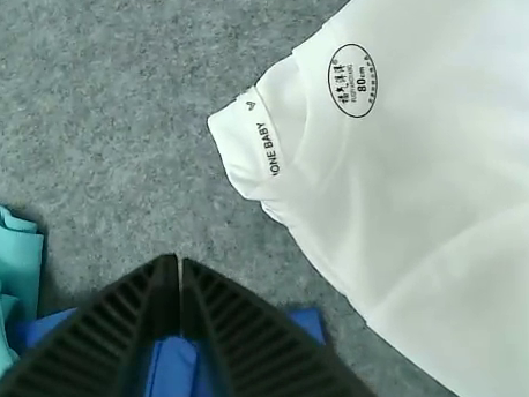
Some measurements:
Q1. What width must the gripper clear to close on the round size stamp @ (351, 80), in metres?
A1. 0.020 metres

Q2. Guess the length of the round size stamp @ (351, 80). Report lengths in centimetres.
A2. 3.3 centimetres

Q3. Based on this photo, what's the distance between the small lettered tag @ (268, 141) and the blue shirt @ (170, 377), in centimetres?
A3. 11.3 centimetres

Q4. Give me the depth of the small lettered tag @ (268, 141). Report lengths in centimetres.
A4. 22.6 centimetres

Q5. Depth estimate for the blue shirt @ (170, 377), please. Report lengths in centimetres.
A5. 23.0 centimetres

